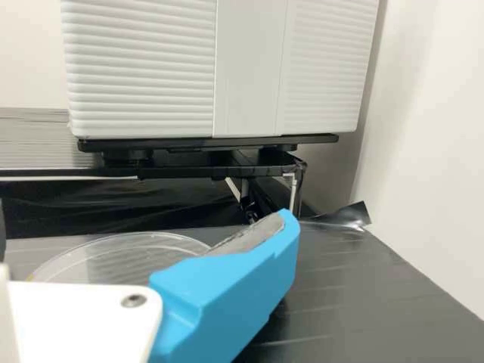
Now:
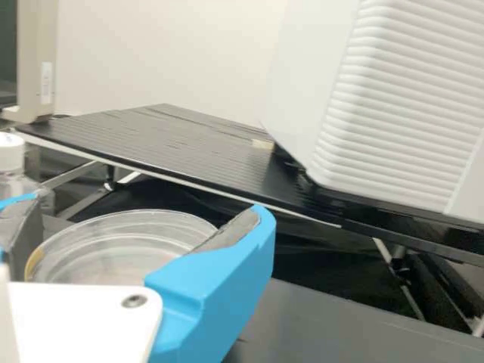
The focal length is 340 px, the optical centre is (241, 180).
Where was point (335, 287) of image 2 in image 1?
hidden
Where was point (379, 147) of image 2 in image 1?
[121, 84]
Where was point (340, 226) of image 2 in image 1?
[137, 176]
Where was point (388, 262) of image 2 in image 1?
[239, 202]
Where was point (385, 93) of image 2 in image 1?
[102, 27]
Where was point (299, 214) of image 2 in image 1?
[92, 177]
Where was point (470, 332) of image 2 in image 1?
hidden
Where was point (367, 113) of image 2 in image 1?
[93, 51]
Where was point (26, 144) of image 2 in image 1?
out of view
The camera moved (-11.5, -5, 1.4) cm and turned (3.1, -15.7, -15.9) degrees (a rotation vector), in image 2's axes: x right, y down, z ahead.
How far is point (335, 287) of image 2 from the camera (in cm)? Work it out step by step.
Match in image 1: hidden, so can't triangulate
Estimated depth ~ 54.4 cm
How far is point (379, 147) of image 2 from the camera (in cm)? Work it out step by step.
Match in image 1: (121, 84)
Lens distortion: small
With the camera's turn undone = (121, 84) rotated by (-3.1, 15.7, 15.9) degrees = (245, 92)
Parallax in x = 245 - 379 = -134 px
Pixels from centre = 245 - 241 = 4 px
Depth = (focal length * move right - pixels from centre * move ahead) / parallax = (340 * (-11.5) - 4 * 1.4) / (-134) = (-3910 - 5.6) / (-134) = -3915.6 / (-134) = 29.2 cm
